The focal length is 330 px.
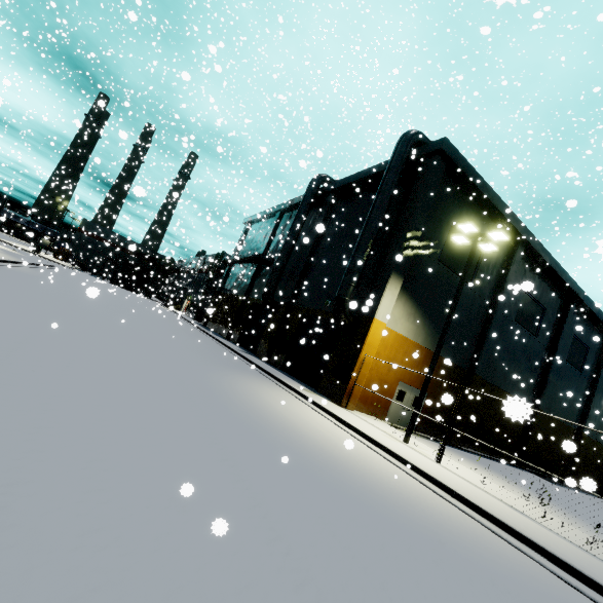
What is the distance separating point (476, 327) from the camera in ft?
74.7

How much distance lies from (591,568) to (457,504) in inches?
103

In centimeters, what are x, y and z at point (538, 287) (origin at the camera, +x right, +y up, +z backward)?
(1899, 112, -2647)

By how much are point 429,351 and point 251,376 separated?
448 inches

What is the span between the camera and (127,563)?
105 inches

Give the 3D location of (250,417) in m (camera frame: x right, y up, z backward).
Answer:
(-1.37, -3.12, -8.73)

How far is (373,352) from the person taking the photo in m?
17.6

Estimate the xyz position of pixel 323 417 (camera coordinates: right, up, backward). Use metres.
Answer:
(0.88, -4.74, -13.29)

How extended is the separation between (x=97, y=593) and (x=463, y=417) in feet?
78.9

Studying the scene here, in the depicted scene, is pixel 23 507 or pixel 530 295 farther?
pixel 530 295

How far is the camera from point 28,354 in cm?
657

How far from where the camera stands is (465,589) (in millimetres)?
4472

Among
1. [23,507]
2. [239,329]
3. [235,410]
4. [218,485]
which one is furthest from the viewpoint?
[239,329]

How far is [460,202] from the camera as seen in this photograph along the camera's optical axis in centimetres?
2090

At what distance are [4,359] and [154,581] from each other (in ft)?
17.9

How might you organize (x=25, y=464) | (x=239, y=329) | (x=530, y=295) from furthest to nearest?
1. (x=239, y=329)
2. (x=530, y=295)
3. (x=25, y=464)

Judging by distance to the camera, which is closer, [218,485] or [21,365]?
[218,485]

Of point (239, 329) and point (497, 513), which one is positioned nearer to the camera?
point (497, 513)

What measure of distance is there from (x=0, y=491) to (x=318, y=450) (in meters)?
6.62

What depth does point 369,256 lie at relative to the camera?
61.8 ft

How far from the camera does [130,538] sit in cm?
293

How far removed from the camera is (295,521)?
4.40 m

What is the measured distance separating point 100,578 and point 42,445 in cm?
207
